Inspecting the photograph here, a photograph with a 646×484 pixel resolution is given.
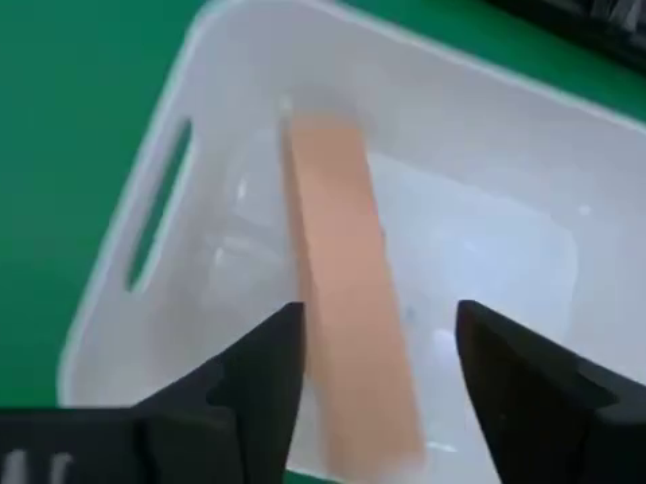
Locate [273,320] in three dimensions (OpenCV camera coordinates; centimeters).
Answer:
(-1.0, 1.7, 9.1)

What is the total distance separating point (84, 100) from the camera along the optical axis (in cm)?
19.7

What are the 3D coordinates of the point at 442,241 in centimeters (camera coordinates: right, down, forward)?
(5.8, 0.0, 21.0)

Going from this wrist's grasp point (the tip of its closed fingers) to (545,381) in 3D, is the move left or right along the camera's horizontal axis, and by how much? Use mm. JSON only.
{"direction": "right", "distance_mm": 20}

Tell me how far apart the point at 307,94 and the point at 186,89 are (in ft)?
0.184

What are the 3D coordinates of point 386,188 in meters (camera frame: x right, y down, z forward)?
(0.031, -0.026, 0.209)

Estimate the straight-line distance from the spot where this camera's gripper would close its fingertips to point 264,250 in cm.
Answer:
9.9

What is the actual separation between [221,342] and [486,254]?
5.25 inches

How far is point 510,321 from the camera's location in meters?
0.088

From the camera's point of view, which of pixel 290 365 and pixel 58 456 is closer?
pixel 58 456

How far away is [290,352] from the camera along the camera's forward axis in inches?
3.31

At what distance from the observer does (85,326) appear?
0.185 metres

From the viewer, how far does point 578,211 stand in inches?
8.58

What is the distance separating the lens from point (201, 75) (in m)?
0.203

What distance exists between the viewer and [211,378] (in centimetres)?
6.6

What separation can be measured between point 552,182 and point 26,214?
0.808 feet

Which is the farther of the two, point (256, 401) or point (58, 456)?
point (256, 401)

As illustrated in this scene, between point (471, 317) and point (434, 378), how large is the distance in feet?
0.390

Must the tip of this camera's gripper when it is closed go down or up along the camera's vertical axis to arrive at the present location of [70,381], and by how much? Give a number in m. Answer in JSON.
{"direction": "down", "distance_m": 0.039}

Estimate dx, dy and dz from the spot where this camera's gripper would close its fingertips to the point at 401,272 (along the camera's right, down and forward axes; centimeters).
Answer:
(2.3, -0.5, 9.5)

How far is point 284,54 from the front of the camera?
0.681 ft

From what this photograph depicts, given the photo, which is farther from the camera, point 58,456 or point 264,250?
point 264,250

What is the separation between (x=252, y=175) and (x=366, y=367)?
0.107m

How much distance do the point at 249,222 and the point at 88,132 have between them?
8.2cm

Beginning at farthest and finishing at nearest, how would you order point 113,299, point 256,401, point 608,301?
point 608,301 > point 113,299 > point 256,401

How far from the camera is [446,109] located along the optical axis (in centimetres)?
21.1

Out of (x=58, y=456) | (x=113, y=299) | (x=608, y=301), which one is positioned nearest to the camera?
(x=58, y=456)
